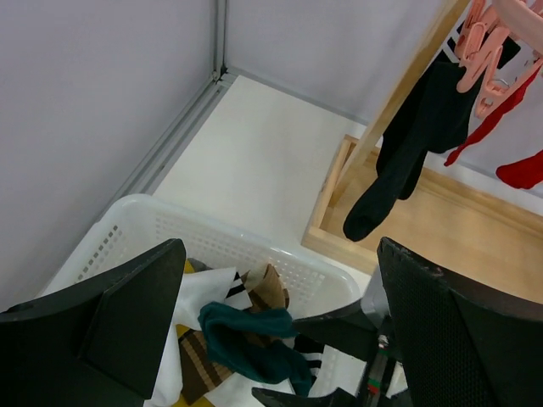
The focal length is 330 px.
Compared with the fingertips, the basket at (138, 222) sits off to the side by nineteen centimetres left.
Ignoring sideways offset, the basket at (138, 222) is ahead of the fingertips along the gripper's pointing direction by nineteen centimetres.
